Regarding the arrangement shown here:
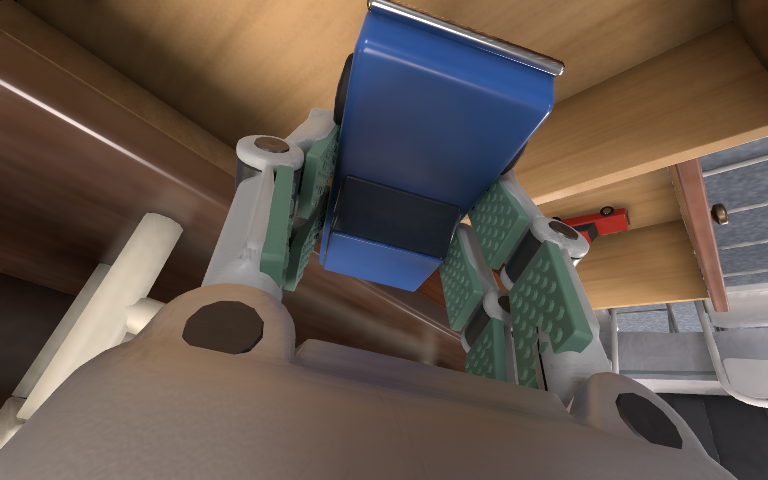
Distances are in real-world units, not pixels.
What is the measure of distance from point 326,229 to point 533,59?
103mm

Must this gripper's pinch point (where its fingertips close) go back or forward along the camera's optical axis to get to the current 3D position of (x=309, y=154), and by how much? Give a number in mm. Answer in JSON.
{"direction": "back", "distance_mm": 41}

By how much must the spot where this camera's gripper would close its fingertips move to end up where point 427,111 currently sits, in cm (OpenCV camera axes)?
(0.7, -2.5, -3.6)

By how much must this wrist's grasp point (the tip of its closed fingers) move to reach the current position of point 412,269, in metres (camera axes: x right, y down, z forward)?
(0.007, 0.023, 0.009)

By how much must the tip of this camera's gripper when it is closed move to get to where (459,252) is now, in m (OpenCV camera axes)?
(0.025, 0.015, 0.002)

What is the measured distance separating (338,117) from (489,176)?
52mm

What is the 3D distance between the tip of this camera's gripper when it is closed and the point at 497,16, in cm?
15.7

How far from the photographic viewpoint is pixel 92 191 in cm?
20.6

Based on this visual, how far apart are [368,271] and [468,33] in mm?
95

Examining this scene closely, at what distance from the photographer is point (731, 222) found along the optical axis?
56.61 inches

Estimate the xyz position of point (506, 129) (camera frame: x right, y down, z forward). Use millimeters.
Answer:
(34, -31, 93)

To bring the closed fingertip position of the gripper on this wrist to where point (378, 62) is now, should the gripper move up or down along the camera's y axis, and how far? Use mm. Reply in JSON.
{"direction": "up", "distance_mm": 33}

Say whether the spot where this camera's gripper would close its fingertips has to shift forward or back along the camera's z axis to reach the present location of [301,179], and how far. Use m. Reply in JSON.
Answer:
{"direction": "back", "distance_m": 0.029}

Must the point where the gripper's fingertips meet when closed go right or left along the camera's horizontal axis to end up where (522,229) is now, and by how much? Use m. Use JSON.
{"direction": "right", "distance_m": 0.035}

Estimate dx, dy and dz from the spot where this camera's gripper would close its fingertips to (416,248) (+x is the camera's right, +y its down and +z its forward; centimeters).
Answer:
(0.7, 1.4, -0.2)

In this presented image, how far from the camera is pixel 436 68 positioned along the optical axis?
8.3cm

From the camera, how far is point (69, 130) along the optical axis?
0.159 metres

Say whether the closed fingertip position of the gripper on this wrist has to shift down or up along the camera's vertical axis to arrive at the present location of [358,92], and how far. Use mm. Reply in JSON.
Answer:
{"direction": "up", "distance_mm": 29}

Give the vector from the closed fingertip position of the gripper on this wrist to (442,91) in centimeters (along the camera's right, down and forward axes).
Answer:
(1.0, -2.8, -4.2)

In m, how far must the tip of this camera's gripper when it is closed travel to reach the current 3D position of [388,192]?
0.010
